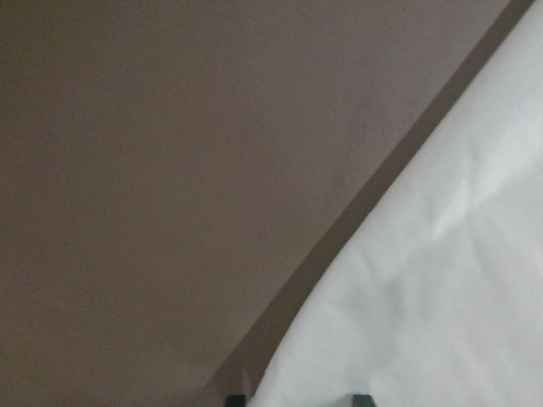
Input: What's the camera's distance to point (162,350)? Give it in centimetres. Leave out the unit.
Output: 15.3
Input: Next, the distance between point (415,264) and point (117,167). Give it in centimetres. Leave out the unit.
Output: 12.4
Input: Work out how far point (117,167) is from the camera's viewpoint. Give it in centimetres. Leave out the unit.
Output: 14.8
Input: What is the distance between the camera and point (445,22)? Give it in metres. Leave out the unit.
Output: 0.161
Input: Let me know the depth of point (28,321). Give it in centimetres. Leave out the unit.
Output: 14.7
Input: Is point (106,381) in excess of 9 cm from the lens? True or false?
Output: True.
